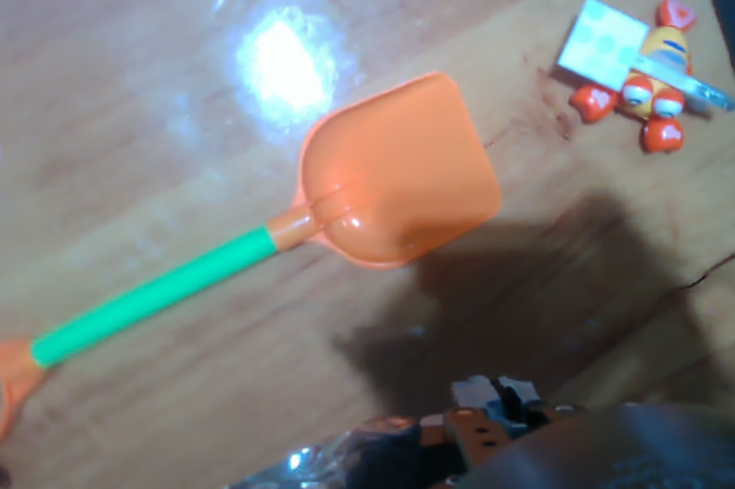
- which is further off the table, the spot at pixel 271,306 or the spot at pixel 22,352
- Of the spot at pixel 271,306 and the spot at pixel 22,352, the spot at pixel 22,352 is higher.
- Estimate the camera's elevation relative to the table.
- The lens's height over the table is 41 centimeters.
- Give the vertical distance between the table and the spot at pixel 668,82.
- The spot at pixel 668,82 is 4 centimeters above the table.
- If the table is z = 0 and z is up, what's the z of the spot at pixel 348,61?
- Measured up from the table, the spot at pixel 348,61 is at 0 centimeters.
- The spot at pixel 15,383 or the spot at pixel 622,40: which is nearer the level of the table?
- Of the spot at pixel 15,383 and the spot at pixel 622,40, the spot at pixel 15,383 is lower.
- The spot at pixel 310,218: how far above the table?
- Measured up from the table, the spot at pixel 310,218 is at 3 centimeters.
